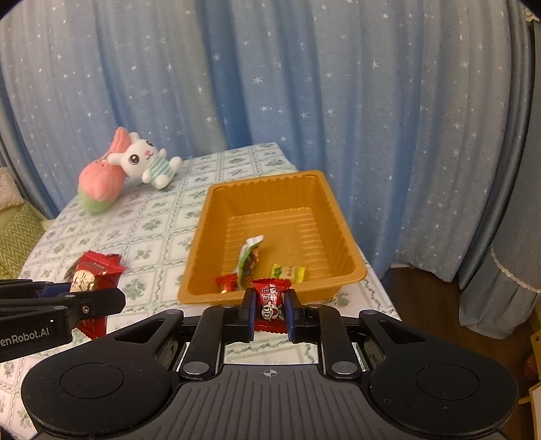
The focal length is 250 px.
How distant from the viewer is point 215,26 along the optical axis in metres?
0.60

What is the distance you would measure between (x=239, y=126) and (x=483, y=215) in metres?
1.09

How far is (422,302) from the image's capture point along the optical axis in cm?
107.5

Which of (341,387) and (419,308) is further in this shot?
(419,308)

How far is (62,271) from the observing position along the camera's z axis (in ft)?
1.39

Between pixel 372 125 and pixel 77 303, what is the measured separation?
0.87 m

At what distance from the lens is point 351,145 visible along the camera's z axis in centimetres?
82.3

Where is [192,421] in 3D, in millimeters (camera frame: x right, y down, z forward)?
(-15, 37, 39)

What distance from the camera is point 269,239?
16.65 inches

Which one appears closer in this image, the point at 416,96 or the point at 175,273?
the point at 175,273

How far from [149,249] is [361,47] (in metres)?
0.80

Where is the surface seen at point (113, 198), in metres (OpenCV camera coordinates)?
(-0.427, -0.098, 0.596)

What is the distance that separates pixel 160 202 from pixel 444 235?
1184mm

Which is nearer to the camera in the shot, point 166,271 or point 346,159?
point 166,271

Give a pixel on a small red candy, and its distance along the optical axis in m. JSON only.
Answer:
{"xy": [271, 298], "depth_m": 0.126}

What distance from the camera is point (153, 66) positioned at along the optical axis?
0.68 m

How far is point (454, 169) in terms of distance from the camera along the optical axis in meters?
0.82

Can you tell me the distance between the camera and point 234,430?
38 mm
